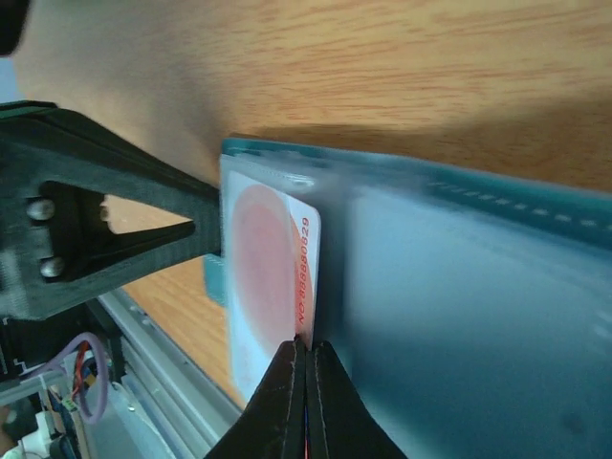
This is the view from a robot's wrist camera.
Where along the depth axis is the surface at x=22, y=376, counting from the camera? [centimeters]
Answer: Looks like 35.4 centimeters.
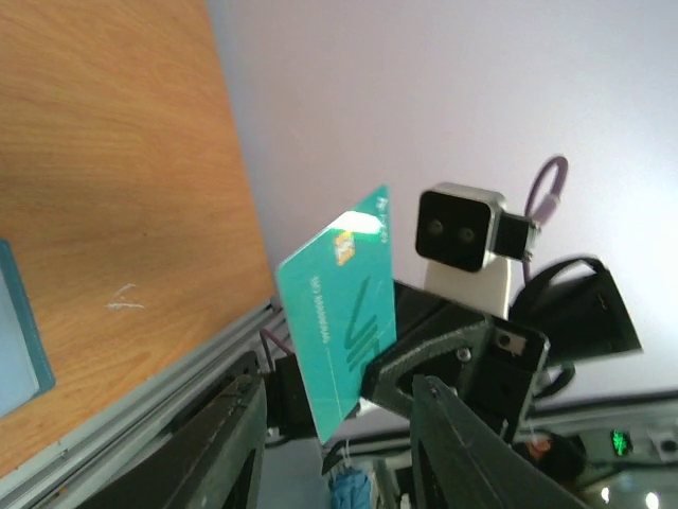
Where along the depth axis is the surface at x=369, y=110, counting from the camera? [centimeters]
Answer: Looks like 70.9 centimeters.
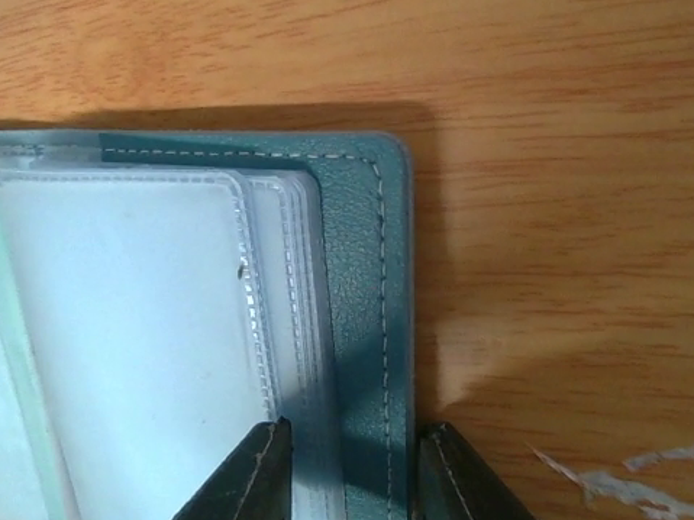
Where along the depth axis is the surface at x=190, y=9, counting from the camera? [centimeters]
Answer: Looks like 9.0 centimeters.
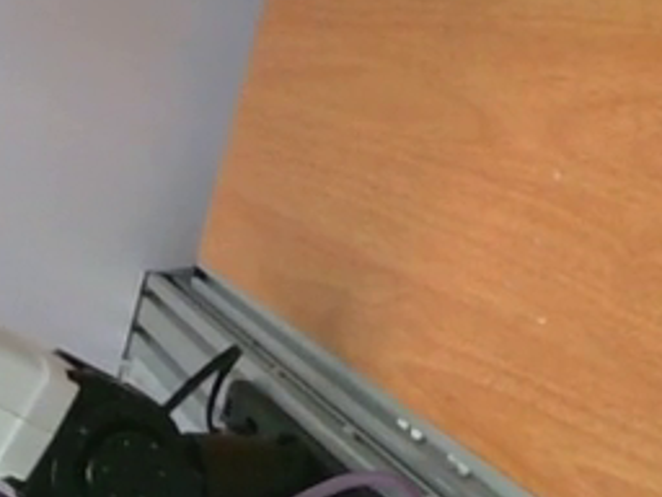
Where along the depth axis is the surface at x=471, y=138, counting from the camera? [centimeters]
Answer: Looks like 48.1 centimeters.
